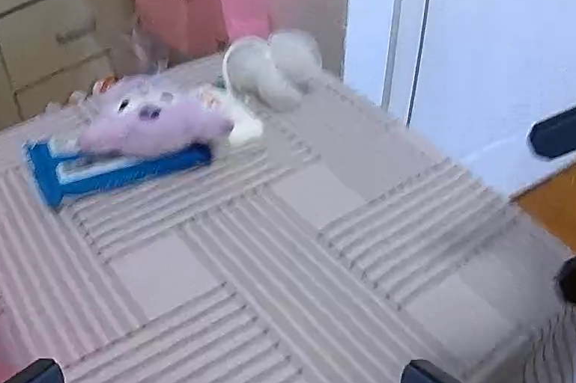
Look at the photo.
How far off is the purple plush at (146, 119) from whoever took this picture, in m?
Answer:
0.382 meters from the camera.
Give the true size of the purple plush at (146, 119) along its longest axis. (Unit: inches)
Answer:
Estimated 3.7 inches.
